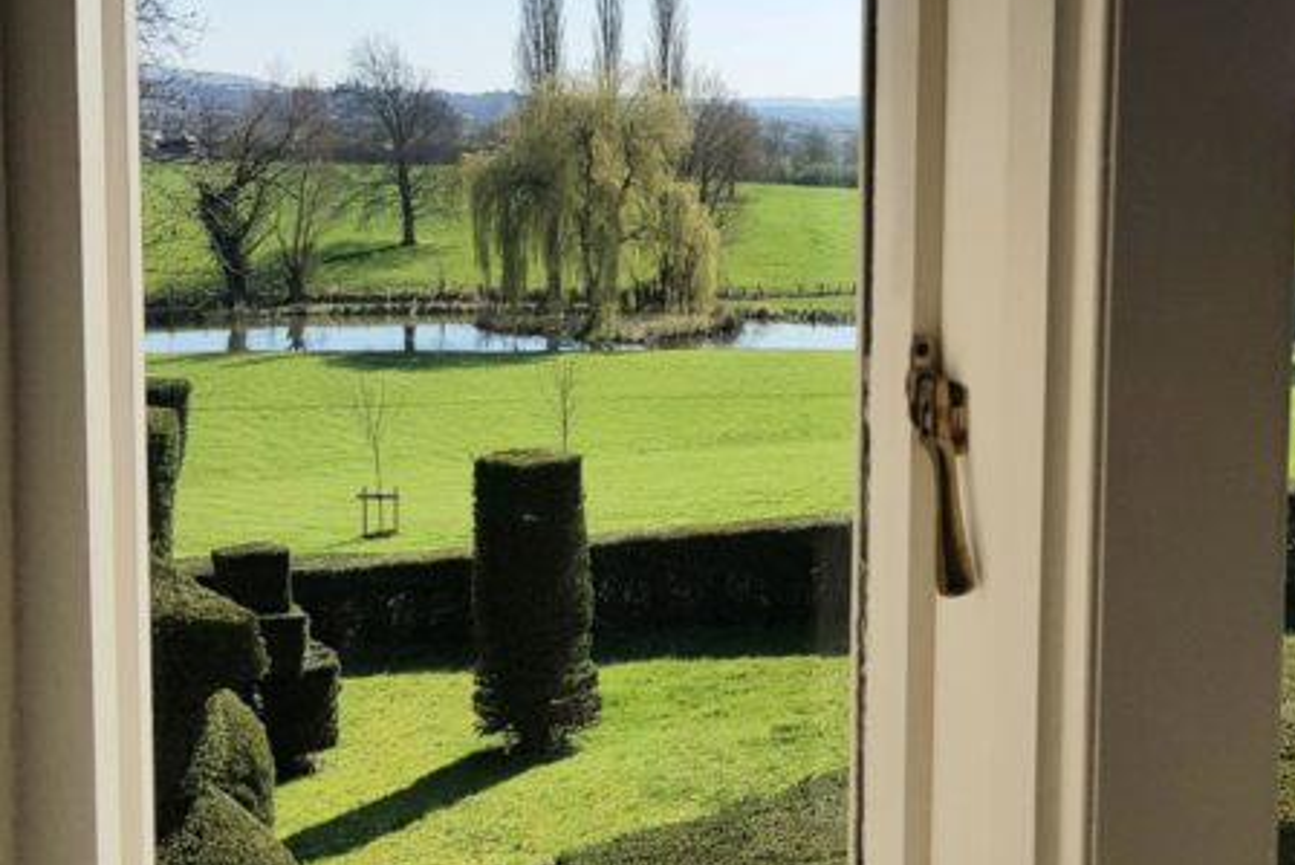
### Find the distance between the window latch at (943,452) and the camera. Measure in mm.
943 millimeters

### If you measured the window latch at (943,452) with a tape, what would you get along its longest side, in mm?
115 millimeters

